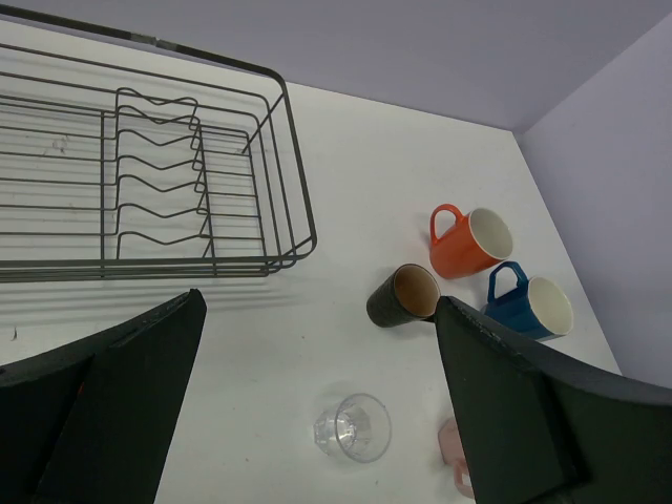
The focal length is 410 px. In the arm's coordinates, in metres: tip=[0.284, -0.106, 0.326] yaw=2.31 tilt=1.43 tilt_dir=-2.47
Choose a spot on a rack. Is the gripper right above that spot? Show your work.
Rack: at (141, 173)
Going straight down, the gripper lands at: (183, 421)
Offset right in the picture ≈ -0.103 m
Offset up in the picture ≈ 0.263 m
Picture right, in the arm's axes = (cos(yaw), sin(yaw)) = (cos(2.31), sin(2.31)) = (-0.674, 0.739)
Picture up, in the arm's axes = (-sin(yaw), cos(yaw)) = (-0.739, -0.674)
Move = offset right · picture right + offset up · picture up = -0.103 · (-0.674, 0.739) + 0.263 · (-0.739, -0.674) = (-0.125, -0.253) m
New position = tip + move = (0.284, -0.106) + (-0.125, -0.253) = (0.159, -0.359) m
Length of the move = √((-0.125)² + (-0.253)²) = 0.282 m
Lined up (within 0.02 m)? 0.282 ≥ 0.02, so no
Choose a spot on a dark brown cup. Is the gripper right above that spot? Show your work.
Dark brown cup: at (406, 298)
Going straight down, the gripper lands at: (183, 421)
Offset right in the picture ≈ 0.236 m
Offset up in the picture ≈ 0.160 m
Picture right, in the arm's axes = (cos(yaw), sin(yaw)) = (cos(2.31), sin(2.31)) = (-0.674, 0.739)
Picture up, in the arm's axes = (-sin(yaw), cos(yaw)) = (-0.739, -0.674)
Move = offset right · picture right + offset up · picture up = 0.236 · (-0.674, 0.739) + 0.160 · (-0.739, -0.674) = (-0.277, 0.067) m
New position = tip + move = (0.284, -0.106) + (-0.277, 0.067) = (0.007, -0.039) m
Length of the move = √((-0.277)² + 0.067²) = 0.285 m
Lined up (within 0.02 m)? 0.285 ≥ 0.02, so no
